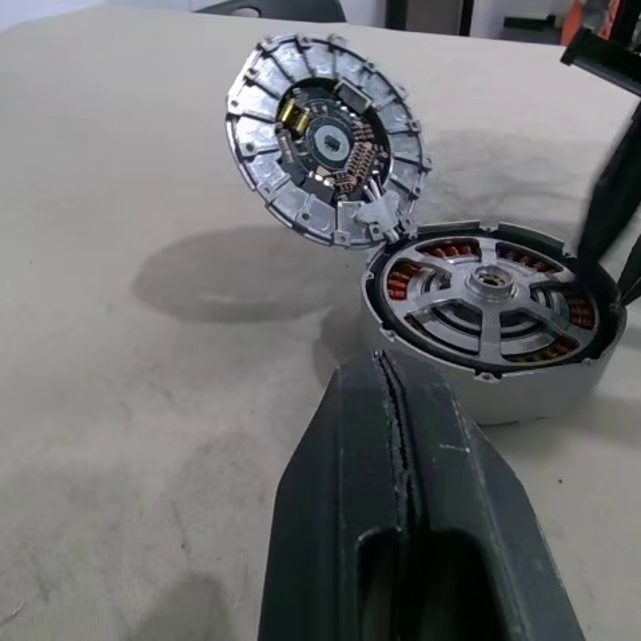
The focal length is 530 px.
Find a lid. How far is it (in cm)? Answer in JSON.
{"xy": [325, 136], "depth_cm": 20.1}
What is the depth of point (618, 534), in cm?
14.5
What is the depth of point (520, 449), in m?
0.167
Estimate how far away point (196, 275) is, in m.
0.235
